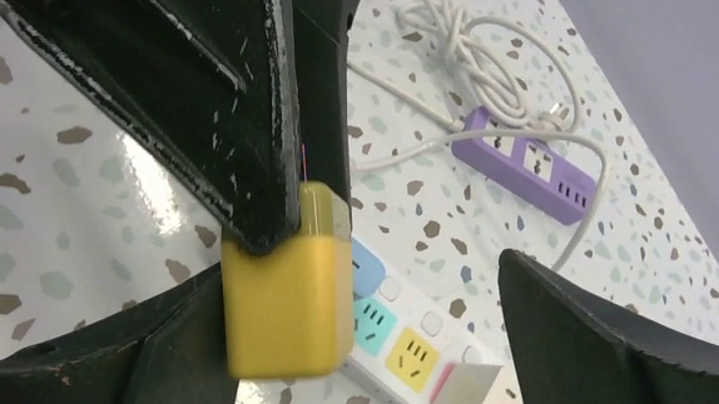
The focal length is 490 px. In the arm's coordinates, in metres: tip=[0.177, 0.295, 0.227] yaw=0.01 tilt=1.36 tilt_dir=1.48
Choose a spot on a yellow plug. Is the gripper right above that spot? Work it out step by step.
Yellow plug: at (287, 295)
Spot straight below the gripper: (236, 360)
Error right in the image ≈ -0.033 m (as if seen from straight overhead; perspective puts the point's pixel right of the landing spot)
Error up in the image ≈ -0.021 m (as if seen from straight overhead; perspective puts the point's pixel above the landing spot)
Image right, in the arm's axes = (cos(yaw), sin(yaw)) = (cos(0.01), sin(0.01)) = (1.000, 0.010)
Image up, in the arm's axes = (-sin(yaw), cos(yaw)) = (-0.010, 1.000)
Move = error right × image right + error up × image up = -0.033 × (1.000, 0.010) + (-0.021) × (-0.010, 1.000) = (-0.033, -0.021) m
Goal = tip + move = (0.177, 0.295) + (-0.033, -0.021) = (0.144, 0.274) m
Distance to move = √((-0.033)² + (-0.021)²) = 0.039 m
Lined up (within 0.02 m)? 0.039 ≥ 0.02, so no
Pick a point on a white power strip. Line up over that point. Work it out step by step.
White power strip: at (410, 342)
Spot straight below the gripper: (236, 360)
Error right in the image ≈ 0.114 m
Error up in the image ≈ 0.017 m
Image right, in the arm's axes = (cos(yaw), sin(yaw)) = (cos(0.01), sin(0.01)) = (1.000, 0.010)
Image up, in the arm's axes = (-sin(yaw), cos(yaw)) = (-0.010, 1.000)
Move = error right × image right + error up × image up = 0.114 × (1.000, 0.010) + 0.017 × (-0.010, 1.000) = (0.114, 0.018) m
Goal = tip + move = (0.177, 0.295) + (0.114, 0.018) = (0.291, 0.313) m
Distance to move = √(0.114² + 0.018²) = 0.115 m
Lined up already (within 0.02 m)? 0.115 ≥ 0.02, so no
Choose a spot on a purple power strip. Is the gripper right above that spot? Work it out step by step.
Purple power strip: at (520, 164)
Spot straight below the gripper: (236, 360)
Error right in the image ≈ 0.234 m
Error up in the image ≈ 0.193 m
Image right, in the arm's axes = (cos(yaw), sin(yaw)) = (cos(0.01), sin(0.01)) = (1.000, 0.010)
Image up, in the arm's axes = (-sin(yaw), cos(yaw)) = (-0.010, 1.000)
Move = error right × image right + error up × image up = 0.234 × (1.000, 0.010) + 0.193 × (-0.010, 1.000) = (0.232, 0.195) m
Goal = tip + move = (0.177, 0.295) + (0.232, 0.195) = (0.409, 0.490) m
Distance to move = √(0.232² + 0.195²) = 0.303 m
Lined up (within 0.02 m)? 0.303 ≥ 0.02, so no
